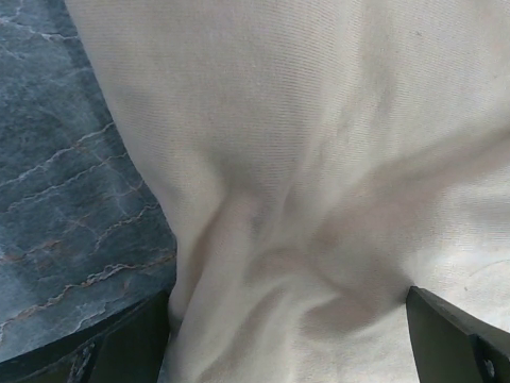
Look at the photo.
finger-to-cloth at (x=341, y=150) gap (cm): 6
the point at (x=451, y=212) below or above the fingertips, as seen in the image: above
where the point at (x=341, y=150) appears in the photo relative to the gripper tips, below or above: above
